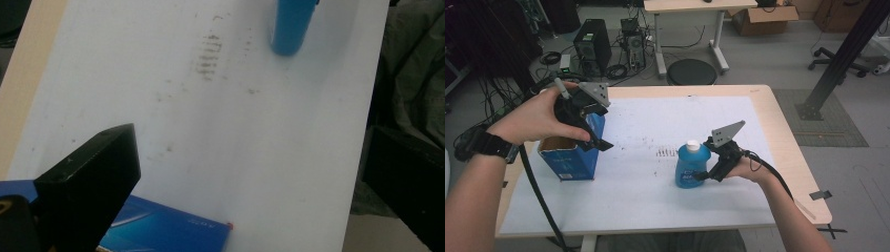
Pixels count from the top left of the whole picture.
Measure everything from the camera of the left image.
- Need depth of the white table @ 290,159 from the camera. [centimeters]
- Its depth is about 32.8 centimeters.
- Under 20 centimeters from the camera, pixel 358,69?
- No.
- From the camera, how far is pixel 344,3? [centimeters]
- I'd say 34.9 centimeters.
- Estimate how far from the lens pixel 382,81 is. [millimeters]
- I'd say 459 millimeters.
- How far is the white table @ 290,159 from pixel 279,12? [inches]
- Looks like 7.3 inches.
